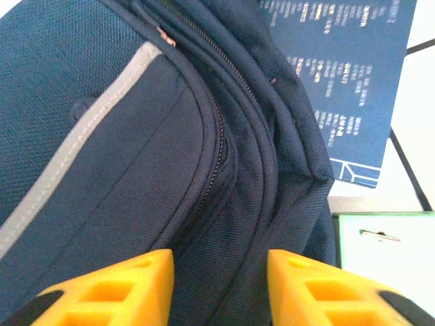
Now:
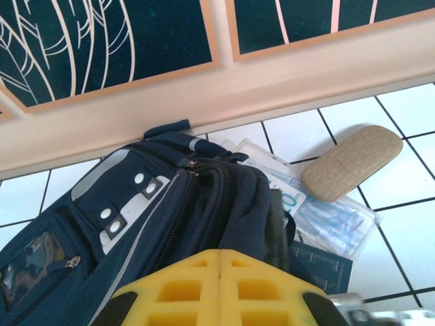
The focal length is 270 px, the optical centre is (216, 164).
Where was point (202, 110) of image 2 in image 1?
out of view
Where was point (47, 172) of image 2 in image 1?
out of view
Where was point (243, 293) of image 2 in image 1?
on the gripper
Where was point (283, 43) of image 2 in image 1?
out of view
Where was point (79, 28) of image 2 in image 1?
out of view
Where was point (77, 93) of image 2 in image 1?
out of view
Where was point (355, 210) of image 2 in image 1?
out of view
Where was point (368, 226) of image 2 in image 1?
out of view
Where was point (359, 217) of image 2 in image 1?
out of view
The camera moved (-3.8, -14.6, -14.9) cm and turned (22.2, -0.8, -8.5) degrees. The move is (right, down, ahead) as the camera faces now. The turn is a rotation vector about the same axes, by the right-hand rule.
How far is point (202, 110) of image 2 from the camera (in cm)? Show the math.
In image 1: out of view, so can't triangulate
Depth: about 48.5 cm
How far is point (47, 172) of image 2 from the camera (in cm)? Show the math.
In image 1: out of view, so can't triangulate
Depth: about 49.6 cm
